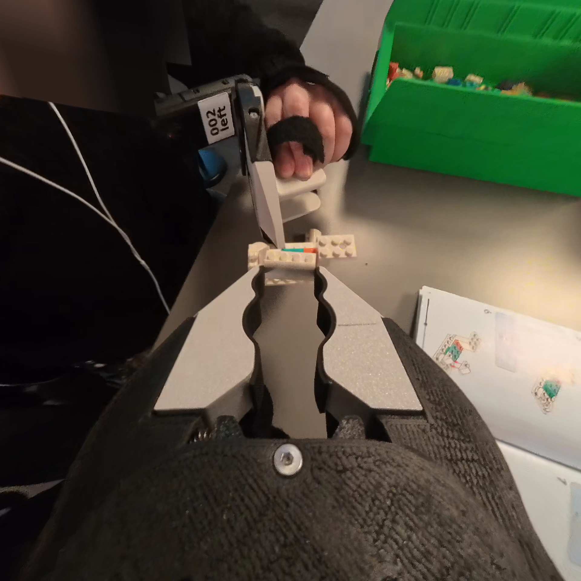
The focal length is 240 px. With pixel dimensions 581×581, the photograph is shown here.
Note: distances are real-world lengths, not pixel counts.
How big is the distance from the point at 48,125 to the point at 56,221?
0.08 metres

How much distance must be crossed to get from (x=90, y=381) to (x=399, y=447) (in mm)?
569

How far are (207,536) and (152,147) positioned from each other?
340 millimetres

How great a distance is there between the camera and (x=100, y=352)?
0.35 meters

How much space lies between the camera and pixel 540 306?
255mm

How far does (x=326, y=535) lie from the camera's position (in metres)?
0.04

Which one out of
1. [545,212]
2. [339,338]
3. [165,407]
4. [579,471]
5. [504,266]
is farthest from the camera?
[545,212]

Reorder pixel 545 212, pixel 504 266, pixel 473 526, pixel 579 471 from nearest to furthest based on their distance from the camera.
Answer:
1. pixel 473 526
2. pixel 579 471
3. pixel 504 266
4. pixel 545 212

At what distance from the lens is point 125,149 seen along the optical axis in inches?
9.84

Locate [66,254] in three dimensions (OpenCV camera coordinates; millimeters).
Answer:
(-221, -36, 240)

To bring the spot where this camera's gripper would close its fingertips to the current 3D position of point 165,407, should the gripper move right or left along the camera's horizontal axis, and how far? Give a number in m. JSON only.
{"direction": "left", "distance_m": 0.032}

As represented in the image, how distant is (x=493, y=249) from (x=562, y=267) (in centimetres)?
7.3

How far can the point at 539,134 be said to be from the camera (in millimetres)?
234

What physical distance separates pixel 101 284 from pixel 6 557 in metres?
0.25

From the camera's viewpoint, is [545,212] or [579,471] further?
[545,212]

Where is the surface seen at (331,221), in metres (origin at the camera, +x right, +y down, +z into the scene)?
(0.049, -0.083, 0.292)

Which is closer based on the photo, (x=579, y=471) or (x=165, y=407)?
(x=165, y=407)

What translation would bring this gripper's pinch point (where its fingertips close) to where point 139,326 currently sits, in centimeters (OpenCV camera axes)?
(-22.0, 6.7, 20.2)

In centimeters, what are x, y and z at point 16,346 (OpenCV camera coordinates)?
(-35.6, 7.3, 31.6)

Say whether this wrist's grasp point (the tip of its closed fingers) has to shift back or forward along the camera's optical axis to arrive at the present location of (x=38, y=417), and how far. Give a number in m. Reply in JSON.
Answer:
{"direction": "forward", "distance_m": 0.193}

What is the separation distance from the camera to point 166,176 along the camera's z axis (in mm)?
299

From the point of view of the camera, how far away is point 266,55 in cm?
28.8

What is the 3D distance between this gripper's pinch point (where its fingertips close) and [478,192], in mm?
294

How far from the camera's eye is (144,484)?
4.7 centimetres

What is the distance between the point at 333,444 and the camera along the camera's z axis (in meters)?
0.05

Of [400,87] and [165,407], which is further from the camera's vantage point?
[400,87]

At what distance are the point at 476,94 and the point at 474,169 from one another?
101 mm
